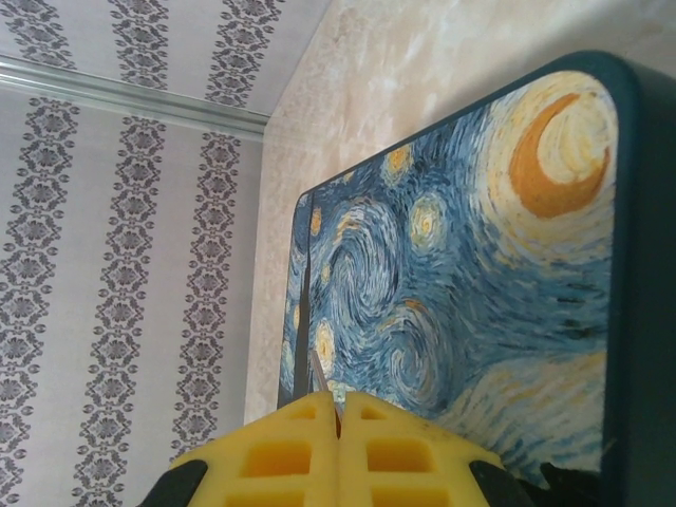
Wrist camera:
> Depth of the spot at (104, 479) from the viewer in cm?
About 63.1 centimeters.
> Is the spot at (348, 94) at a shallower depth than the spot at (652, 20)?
No.
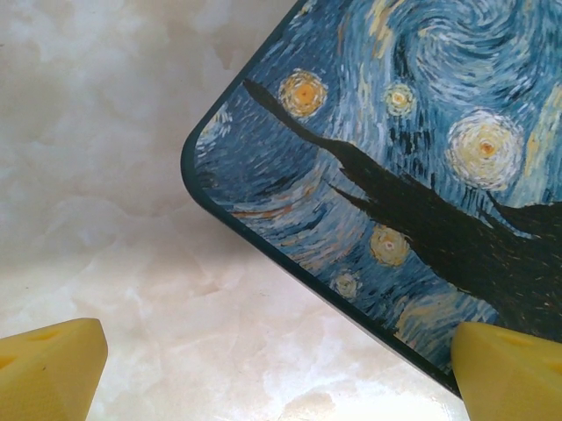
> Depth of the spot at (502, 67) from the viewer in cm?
About 10.1 centimeters.
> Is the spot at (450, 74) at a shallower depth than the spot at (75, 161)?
Yes.
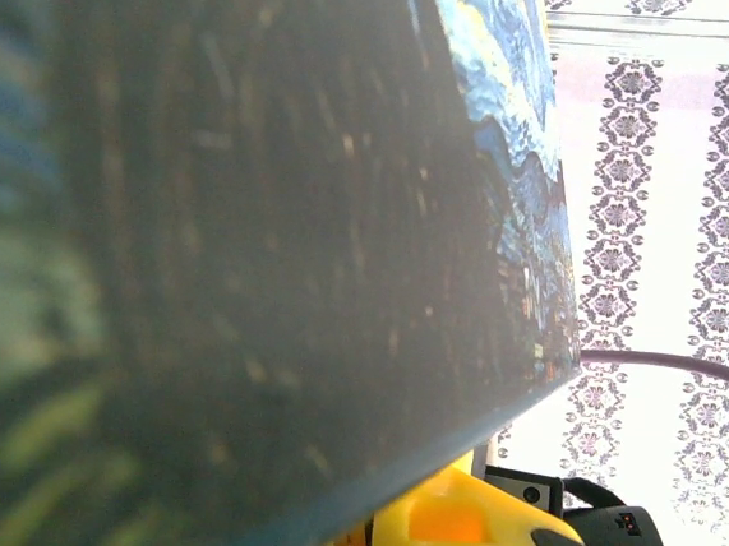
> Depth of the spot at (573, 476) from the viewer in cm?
About 63.7 centimeters.
